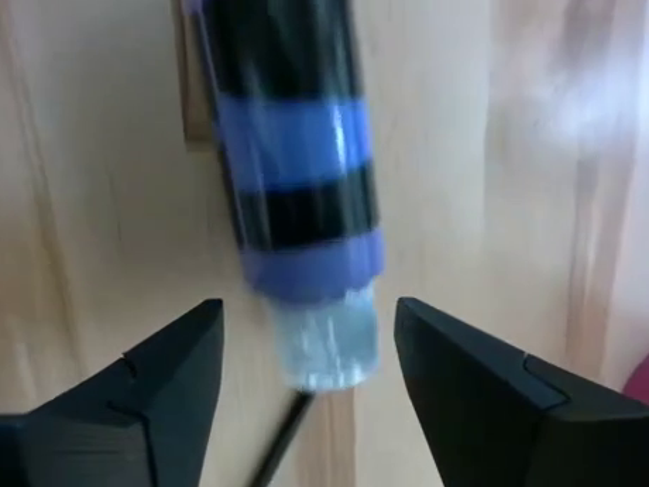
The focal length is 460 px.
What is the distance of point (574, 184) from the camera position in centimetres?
15.6

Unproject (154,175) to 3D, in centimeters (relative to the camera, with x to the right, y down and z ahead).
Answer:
(-4.1, -1.6, 10.8)

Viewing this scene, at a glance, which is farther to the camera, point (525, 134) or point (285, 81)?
point (525, 134)

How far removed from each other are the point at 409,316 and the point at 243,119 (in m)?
0.053

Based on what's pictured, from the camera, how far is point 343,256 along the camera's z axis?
96mm

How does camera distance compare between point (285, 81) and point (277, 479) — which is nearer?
point (285, 81)

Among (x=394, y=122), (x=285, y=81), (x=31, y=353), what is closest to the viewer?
(x=285, y=81)

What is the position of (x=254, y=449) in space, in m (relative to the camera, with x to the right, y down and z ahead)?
(-0.021, 0.060, 0.133)

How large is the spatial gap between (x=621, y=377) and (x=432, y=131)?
0.126 meters

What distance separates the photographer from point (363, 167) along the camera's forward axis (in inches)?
3.77

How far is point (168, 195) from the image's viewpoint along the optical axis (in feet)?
0.360

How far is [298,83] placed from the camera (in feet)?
0.280

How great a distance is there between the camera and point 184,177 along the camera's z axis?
0.110 meters

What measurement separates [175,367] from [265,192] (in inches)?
1.52

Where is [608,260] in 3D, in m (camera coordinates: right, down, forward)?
(0.098, 0.006, 0.169)

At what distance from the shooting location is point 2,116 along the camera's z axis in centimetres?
9.3

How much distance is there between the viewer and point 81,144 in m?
0.100

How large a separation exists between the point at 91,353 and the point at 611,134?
17.0 centimetres

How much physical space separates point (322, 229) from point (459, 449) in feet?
0.152

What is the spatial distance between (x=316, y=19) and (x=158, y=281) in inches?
2.80

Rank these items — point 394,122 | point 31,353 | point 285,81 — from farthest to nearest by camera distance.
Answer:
point 394,122
point 31,353
point 285,81

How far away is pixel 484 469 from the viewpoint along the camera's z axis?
7.4 centimetres
